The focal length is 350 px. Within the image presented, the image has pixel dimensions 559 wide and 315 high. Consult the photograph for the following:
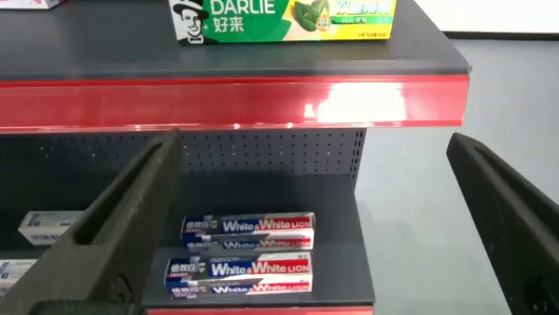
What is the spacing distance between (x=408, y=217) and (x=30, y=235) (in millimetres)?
1064

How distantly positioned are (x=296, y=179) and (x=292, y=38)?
1.406 feet

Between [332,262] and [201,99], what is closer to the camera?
[201,99]

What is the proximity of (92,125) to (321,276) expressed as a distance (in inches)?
16.98

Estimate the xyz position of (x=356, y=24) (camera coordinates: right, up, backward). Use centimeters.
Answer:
(6.8, 11.6, -29.8)

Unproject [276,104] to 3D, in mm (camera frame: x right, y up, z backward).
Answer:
(-2, 43, -276)

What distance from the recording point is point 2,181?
0.756 m

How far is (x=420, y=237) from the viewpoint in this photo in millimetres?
1155

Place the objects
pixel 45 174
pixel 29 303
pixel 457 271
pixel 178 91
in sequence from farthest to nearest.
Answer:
pixel 457 271, pixel 45 174, pixel 178 91, pixel 29 303

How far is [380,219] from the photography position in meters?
1.201

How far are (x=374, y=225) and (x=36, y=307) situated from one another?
3.957 feet

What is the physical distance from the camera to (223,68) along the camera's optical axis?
0.905 feet

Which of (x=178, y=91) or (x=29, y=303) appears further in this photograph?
(x=178, y=91)

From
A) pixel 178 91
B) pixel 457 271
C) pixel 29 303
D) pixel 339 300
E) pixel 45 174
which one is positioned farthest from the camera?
pixel 457 271

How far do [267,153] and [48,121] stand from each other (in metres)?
0.441

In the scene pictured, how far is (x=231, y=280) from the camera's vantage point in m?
0.534

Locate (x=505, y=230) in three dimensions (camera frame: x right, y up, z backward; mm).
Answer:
(60, -20, -89)

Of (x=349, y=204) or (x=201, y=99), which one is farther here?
(x=349, y=204)

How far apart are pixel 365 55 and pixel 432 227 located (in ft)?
3.432

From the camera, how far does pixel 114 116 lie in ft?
0.926

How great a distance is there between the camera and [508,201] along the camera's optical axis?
0.088 meters

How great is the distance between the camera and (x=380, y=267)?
1102 millimetres

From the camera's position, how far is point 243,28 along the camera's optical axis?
299 mm
